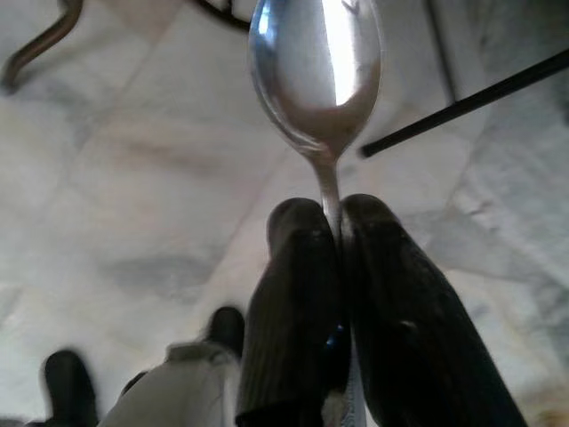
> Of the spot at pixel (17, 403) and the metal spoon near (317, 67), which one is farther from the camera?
The spot at pixel (17, 403)
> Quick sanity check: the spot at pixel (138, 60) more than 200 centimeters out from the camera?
No
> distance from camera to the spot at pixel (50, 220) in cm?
64.0 centimeters
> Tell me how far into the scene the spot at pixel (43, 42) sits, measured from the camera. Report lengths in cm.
54.2 centimeters
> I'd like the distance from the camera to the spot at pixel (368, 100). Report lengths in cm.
10.7 centimeters
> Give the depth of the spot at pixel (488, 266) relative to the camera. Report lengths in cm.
70.5 centimeters
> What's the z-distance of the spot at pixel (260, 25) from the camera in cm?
9.9 centimeters
